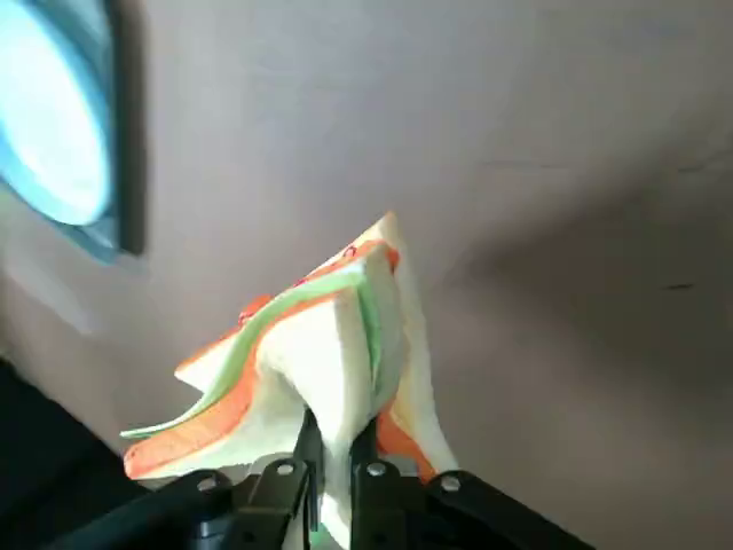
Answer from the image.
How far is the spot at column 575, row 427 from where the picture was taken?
25.6 centimeters
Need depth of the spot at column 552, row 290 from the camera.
22.6 centimeters
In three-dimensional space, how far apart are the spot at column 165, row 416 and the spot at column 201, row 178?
37.0 centimeters
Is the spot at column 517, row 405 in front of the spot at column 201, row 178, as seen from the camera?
yes
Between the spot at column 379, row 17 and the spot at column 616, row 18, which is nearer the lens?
the spot at column 616, row 18
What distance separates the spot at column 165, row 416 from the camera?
55.8 centimeters
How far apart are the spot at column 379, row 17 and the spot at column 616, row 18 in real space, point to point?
10.0 centimeters
